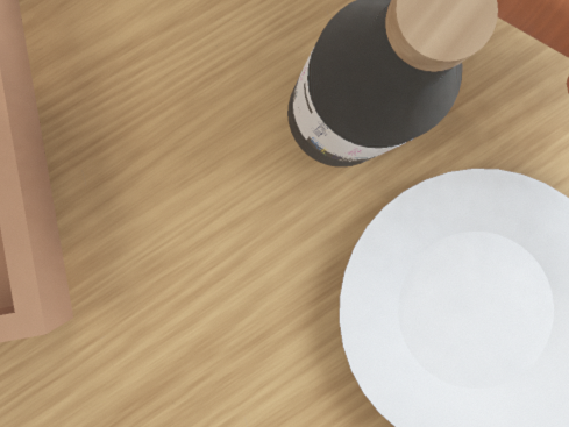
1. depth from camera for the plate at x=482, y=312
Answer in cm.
49 centimeters.
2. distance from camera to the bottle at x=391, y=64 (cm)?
29 centimeters.
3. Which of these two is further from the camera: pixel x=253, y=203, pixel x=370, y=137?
Pixel x=253, y=203.
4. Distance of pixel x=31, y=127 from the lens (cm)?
45 centimeters.
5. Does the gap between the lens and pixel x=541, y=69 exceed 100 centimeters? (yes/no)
No.
